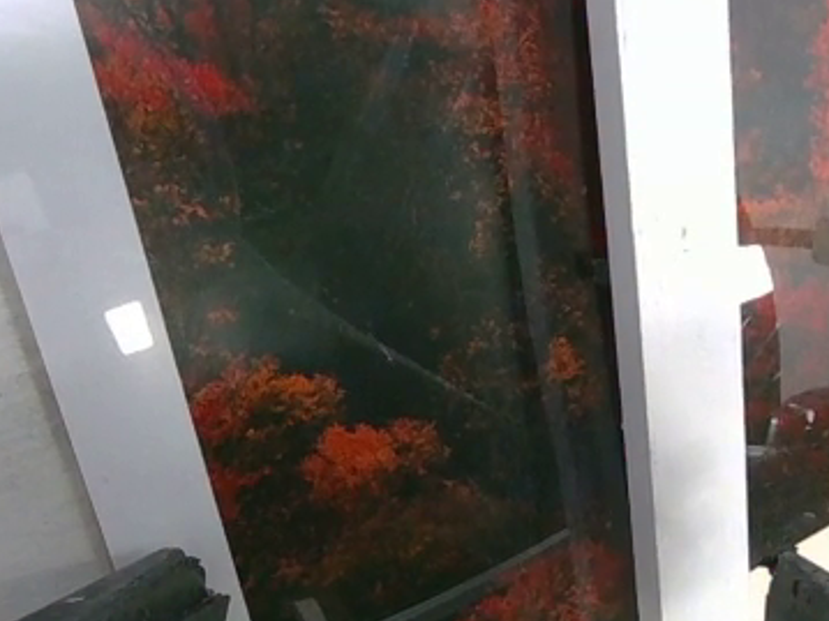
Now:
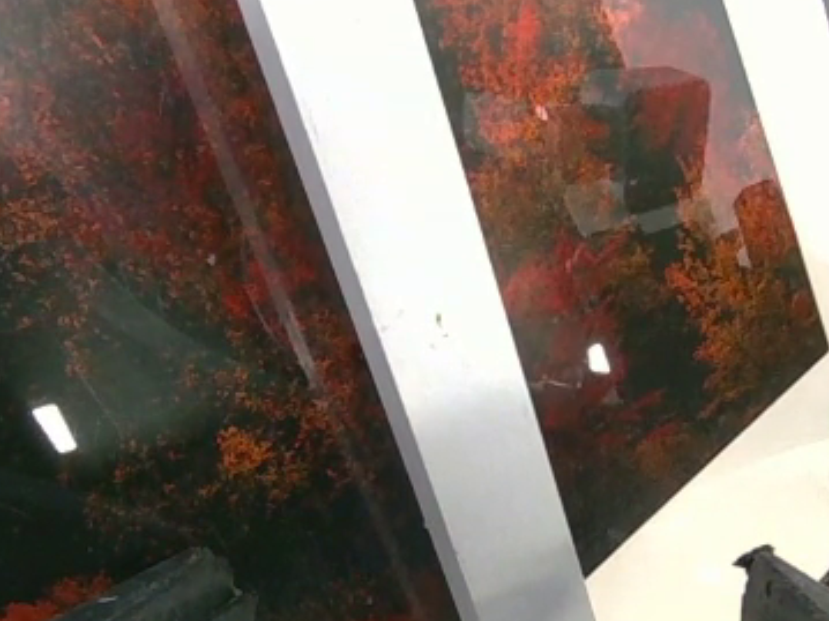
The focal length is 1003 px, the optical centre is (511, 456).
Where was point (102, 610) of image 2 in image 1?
on the gripper
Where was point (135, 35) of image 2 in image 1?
out of view
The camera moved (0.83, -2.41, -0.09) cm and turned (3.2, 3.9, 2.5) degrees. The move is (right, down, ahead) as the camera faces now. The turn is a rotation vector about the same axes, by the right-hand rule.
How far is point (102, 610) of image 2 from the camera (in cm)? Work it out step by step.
In image 1: it moves with the camera, so can't triangulate
Depth by eye: about 11.4 cm
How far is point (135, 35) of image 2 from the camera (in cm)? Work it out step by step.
In image 1: out of view, so can't triangulate
Depth by eye: about 13.1 cm
